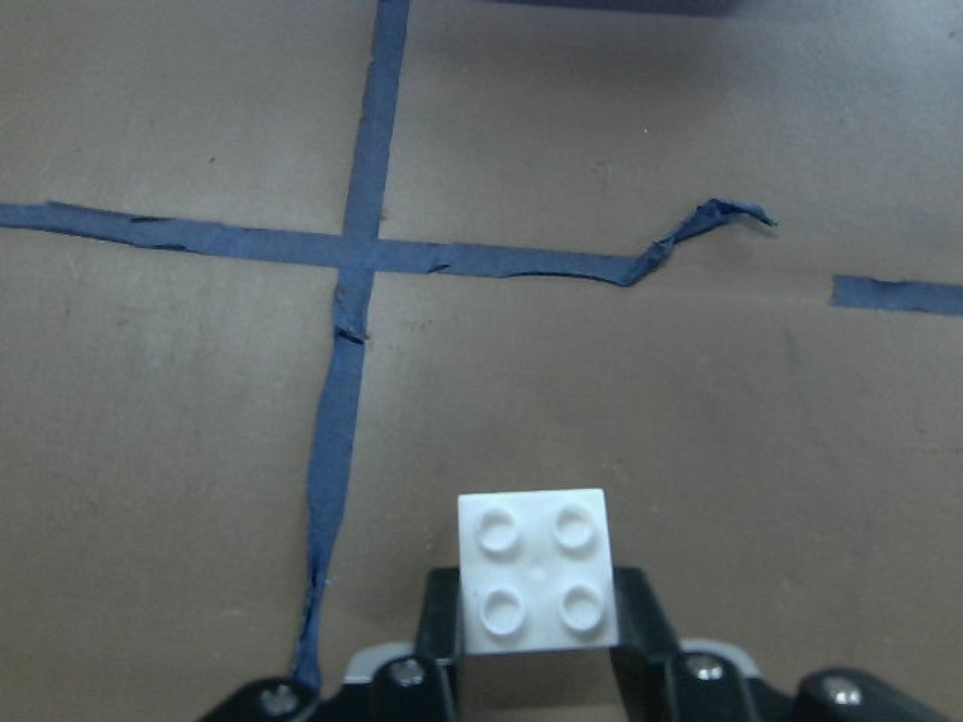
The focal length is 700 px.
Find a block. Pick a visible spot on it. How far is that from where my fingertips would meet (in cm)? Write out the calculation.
Where the fingertips would meet: at (536, 612), depth ≈ 16.0 cm
Block: at (533, 548), depth ≈ 14.6 cm
Ahead = object depth - fingertip depth = 14.6 - 16.0 = -1.4 cm
Right of the fingertips ≈ -0.2 cm
Down from the fingertips ≈ -1.8 cm
Distance = sqrt(ahead^2 + right^2 + down^2) = sqrt((-1.4)^2 + (-0.2)^2 + (-1.8)^2) = 2.3 cm
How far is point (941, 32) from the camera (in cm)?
24.3
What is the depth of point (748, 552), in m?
0.171
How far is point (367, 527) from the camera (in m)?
0.167
